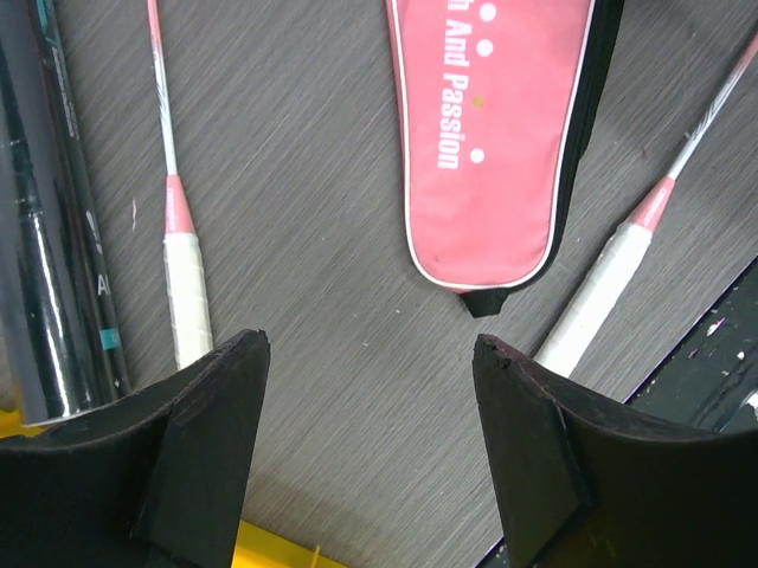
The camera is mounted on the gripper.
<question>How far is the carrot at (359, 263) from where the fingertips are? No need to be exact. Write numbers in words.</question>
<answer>not in this picture</answer>
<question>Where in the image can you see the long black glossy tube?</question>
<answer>(47, 237)</answer>
